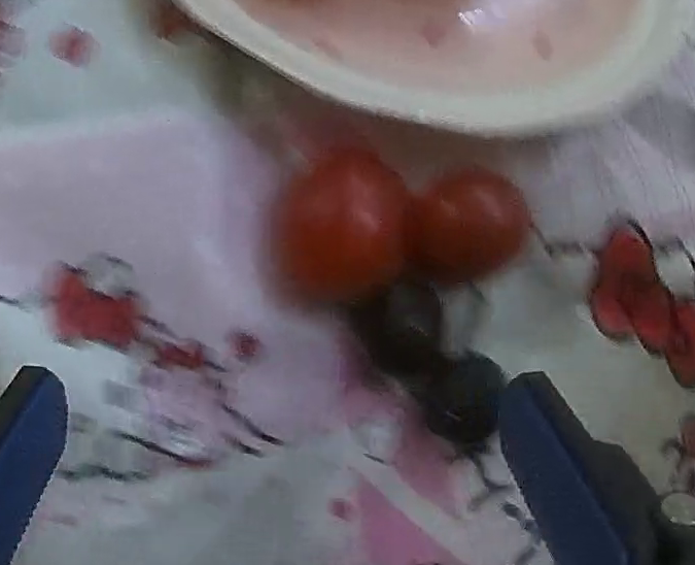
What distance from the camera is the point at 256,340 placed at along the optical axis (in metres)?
0.154

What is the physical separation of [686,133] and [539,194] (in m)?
0.065

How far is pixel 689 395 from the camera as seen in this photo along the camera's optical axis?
0.176 m

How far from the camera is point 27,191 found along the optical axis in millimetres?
140

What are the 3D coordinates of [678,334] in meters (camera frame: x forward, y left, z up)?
(0.180, -0.104, -0.019)

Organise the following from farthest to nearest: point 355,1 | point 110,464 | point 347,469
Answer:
1. point 355,1
2. point 347,469
3. point 110,464

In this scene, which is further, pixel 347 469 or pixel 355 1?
pixel 355 1

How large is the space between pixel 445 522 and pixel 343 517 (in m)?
0.027

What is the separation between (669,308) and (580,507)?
0.393 ft

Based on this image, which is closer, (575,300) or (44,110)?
(44,110)

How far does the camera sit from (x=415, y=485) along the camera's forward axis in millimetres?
160

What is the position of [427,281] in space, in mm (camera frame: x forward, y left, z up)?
(157, -20, 0)

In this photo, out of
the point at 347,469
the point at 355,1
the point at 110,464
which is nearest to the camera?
the point at 110,464

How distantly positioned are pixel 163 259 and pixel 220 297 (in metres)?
0.017

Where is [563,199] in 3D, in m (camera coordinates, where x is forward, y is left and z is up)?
(0.179, -0.064, 0.023)

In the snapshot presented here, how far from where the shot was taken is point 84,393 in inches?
5.40

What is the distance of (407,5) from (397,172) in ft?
0.188

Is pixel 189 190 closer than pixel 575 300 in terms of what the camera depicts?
Yes

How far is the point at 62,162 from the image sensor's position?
143mm

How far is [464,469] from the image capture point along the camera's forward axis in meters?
0.163

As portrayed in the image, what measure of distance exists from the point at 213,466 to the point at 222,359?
0.086ft

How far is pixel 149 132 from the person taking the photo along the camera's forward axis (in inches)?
5.90

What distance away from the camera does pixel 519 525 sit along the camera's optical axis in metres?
0.160
